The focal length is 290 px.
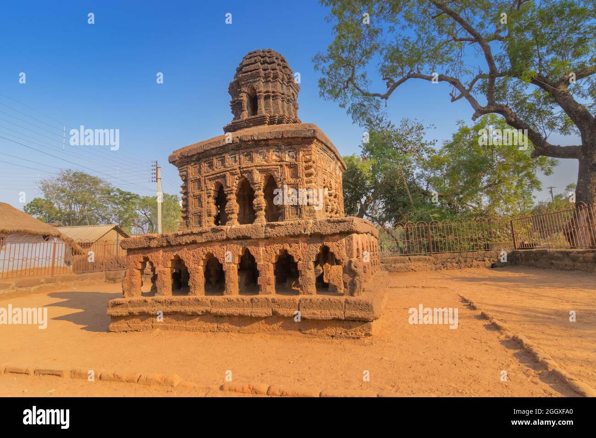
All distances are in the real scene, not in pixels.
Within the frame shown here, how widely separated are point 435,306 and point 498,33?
1610 cm

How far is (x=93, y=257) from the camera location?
54.0ft

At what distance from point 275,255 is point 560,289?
6854 millimetres

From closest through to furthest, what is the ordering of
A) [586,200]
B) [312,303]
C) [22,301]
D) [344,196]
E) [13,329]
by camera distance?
[312,303], [13,329], [22,301], [586,200], [344,196]

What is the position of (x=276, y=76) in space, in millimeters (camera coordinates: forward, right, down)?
(10969, -811, -5415)

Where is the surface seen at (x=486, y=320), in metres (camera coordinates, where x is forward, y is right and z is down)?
(4.96, 3.25, 1.75)

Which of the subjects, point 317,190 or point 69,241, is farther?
point 69,241

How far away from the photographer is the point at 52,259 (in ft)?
42.0

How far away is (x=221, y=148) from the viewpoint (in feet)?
28.0

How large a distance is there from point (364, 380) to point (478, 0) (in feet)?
64.3

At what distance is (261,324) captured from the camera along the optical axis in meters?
4.93

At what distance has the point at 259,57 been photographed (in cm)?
1119

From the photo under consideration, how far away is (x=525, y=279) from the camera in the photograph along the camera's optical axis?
8.67 meters

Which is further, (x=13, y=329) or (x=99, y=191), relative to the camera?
(x=99, y=191)

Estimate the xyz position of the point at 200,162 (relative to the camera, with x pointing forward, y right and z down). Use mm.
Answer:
(8961, -3027, -1759)

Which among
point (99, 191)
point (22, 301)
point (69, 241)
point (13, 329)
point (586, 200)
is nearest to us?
point (13, 329)

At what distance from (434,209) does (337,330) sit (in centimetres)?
1528

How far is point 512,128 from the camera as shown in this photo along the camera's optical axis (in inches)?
682

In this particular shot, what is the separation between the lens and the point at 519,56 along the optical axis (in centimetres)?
1366

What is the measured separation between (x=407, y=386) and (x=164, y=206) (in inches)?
2099

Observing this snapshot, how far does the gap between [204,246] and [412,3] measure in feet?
62.0

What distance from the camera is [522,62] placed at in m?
13.6

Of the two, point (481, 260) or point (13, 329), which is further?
point (481, 260)
